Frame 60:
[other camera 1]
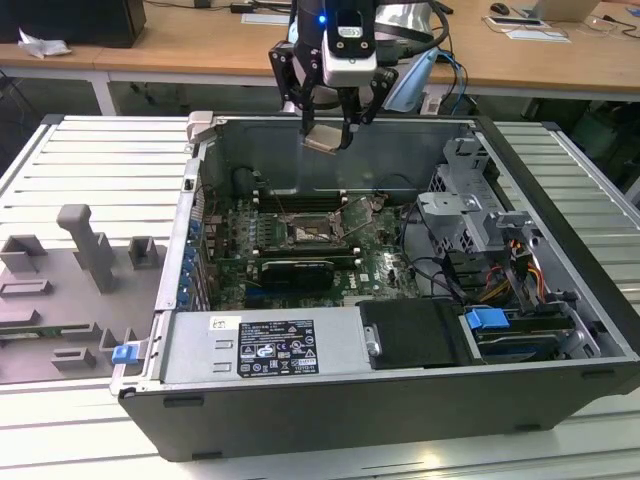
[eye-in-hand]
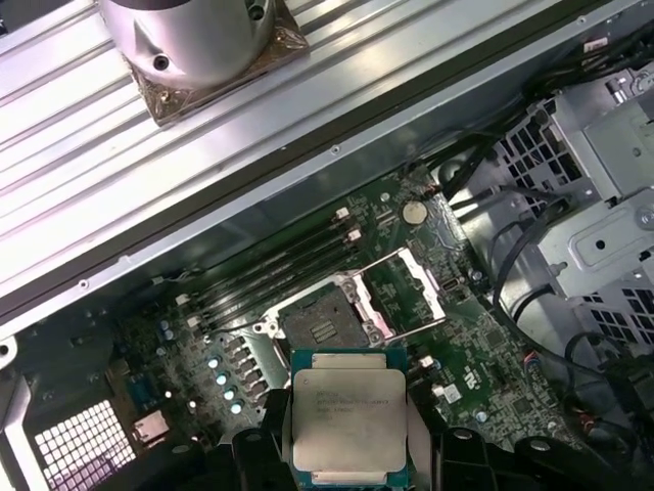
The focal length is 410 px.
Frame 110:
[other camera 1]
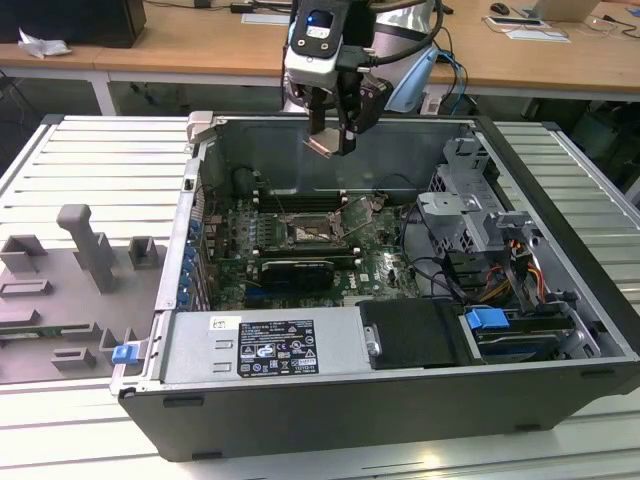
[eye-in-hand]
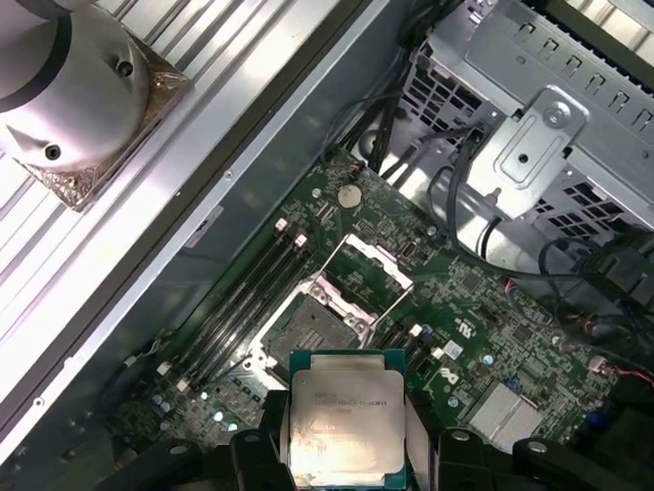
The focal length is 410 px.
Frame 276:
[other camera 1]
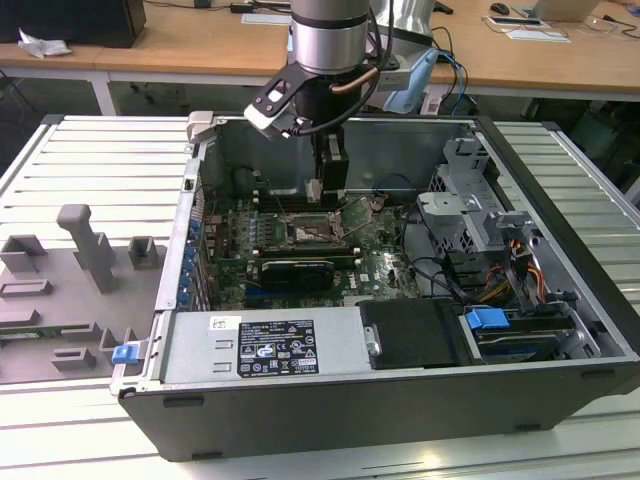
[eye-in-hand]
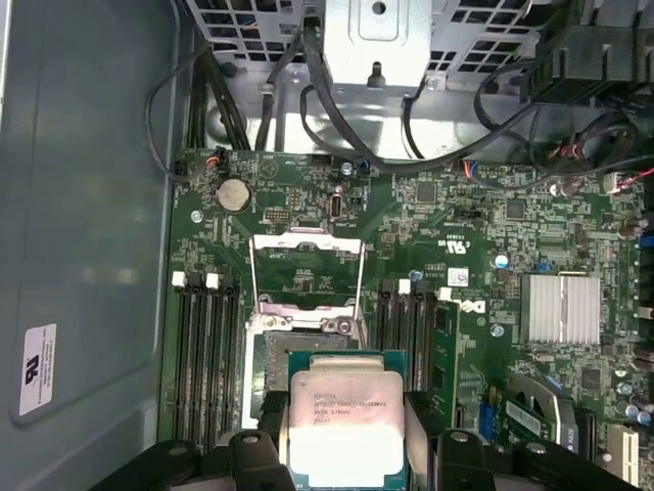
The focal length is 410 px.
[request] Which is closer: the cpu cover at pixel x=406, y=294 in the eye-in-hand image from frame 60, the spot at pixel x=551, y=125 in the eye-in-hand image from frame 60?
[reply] The spot at pixel x=551, y=125 in the eye-in-hand image from frame 60.
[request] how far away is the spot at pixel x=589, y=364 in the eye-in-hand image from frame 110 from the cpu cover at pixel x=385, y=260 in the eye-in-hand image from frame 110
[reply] About 18.6 centimetres.
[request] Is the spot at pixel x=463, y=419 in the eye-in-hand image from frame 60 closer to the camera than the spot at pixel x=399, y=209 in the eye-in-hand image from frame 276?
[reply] Nope.
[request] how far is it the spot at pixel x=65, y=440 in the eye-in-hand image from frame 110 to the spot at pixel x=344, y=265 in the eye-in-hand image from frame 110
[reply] About 22.6 centimetres.
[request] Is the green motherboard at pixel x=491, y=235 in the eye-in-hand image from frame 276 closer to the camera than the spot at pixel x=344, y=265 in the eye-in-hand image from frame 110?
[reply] Yep.
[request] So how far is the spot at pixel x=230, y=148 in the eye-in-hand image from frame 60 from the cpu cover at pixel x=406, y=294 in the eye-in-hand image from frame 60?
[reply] About 20.6 centimetres.
